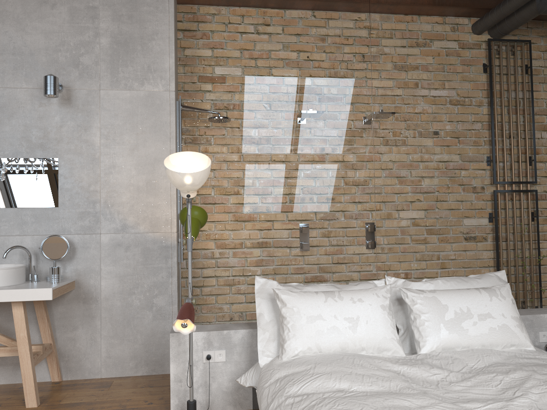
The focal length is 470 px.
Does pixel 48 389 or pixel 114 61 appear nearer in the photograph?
pixel 48 389

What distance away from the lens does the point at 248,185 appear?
127 inches

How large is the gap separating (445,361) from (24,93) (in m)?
3.47

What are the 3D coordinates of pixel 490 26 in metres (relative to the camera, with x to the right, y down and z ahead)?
(1.61, -1.32, 3.52)

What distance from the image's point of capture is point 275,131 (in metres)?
3.26

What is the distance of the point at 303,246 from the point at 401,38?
1.66m

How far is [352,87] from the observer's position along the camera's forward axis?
335 cm

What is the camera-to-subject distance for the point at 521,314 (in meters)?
3.26

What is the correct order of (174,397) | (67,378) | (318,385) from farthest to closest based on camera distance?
(67,378)
(174,397)
(318,385)

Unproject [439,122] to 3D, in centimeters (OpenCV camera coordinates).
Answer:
(121, -60, 343)

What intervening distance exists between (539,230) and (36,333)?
3840 mm

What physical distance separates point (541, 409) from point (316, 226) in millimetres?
1710

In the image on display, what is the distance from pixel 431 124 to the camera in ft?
11.2

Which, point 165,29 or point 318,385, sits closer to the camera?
point 318,385

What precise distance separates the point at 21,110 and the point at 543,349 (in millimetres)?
4164

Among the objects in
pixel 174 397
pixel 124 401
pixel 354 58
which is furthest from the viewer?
pixel 354 58

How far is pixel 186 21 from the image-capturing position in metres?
3.20

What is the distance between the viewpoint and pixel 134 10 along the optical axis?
3779 millimetres

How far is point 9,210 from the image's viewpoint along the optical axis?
141 inches

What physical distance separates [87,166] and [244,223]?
140 centimetres

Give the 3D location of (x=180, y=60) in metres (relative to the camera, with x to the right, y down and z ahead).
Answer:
(-0.62, -0.98, 3.19)

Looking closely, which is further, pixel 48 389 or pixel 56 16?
pixel 56 16

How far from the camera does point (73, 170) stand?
3.66 m
